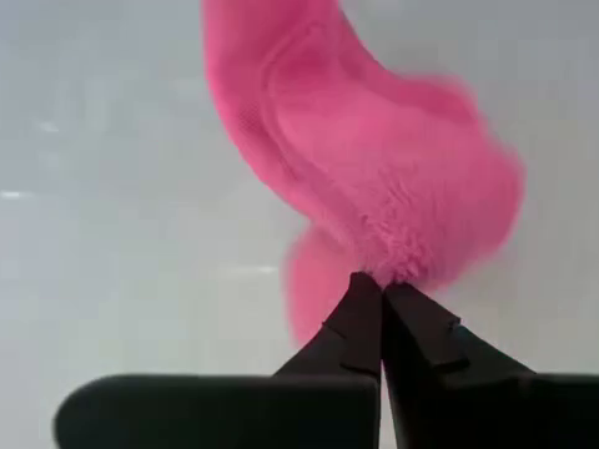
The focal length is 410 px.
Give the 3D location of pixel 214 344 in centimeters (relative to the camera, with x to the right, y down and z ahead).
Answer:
(-6.1, 8.7, 29.9)

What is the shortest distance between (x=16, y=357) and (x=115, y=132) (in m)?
0.191

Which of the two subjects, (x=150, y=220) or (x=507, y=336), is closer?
(x=507, y=336)

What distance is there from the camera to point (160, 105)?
12.49 inches

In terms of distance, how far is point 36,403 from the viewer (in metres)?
0.329

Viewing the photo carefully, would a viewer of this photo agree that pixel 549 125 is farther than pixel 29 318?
No

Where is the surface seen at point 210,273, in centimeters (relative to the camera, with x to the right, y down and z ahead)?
(-6.4, 3.6, 30.2)

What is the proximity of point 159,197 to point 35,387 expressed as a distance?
0.177 meters

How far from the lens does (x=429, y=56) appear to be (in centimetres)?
27.1

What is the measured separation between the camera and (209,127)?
0.307m

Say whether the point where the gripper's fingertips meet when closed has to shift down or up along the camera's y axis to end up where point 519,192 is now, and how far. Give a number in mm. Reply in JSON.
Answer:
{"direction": "up", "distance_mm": 41}

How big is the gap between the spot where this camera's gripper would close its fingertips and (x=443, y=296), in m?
0.171

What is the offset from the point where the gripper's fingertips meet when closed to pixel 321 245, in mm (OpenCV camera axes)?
(-6, -6, 171)

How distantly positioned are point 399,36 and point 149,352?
29.1 centimetres

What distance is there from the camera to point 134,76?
324 millimetres

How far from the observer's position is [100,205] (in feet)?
1.068

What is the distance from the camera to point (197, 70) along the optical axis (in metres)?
0.311

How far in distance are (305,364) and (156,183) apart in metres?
0.282

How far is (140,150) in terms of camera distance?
320 mm

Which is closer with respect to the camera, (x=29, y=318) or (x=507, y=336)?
(x=507, y=336)

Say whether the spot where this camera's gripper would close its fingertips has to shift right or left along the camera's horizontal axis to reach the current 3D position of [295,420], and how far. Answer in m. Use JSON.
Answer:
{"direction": "left", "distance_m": 0.022}

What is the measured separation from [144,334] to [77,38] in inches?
9.35

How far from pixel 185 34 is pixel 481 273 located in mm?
276

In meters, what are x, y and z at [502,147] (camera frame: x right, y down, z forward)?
(0.134, -0.051, 0.255)

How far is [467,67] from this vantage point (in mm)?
264
